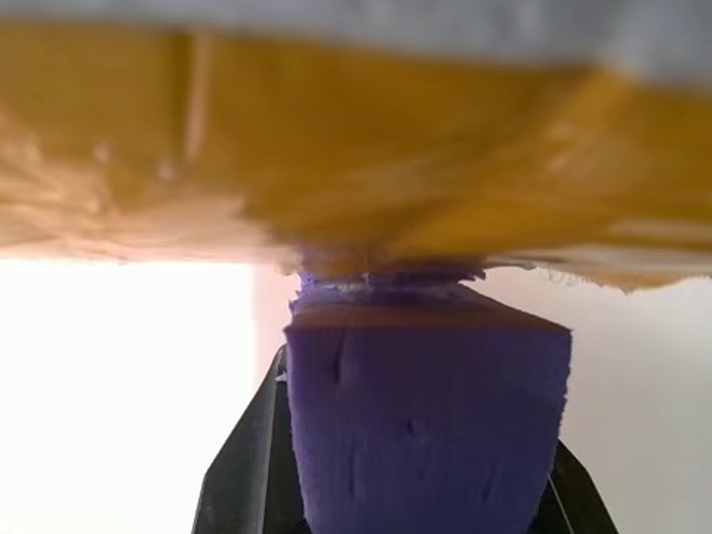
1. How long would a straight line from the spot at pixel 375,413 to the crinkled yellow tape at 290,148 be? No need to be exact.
3 cm
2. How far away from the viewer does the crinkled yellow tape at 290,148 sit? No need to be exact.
5 cm
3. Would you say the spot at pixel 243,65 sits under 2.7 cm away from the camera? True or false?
false
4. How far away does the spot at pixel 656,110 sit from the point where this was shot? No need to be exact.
5 cm
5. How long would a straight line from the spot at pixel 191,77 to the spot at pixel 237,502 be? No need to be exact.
4 cm
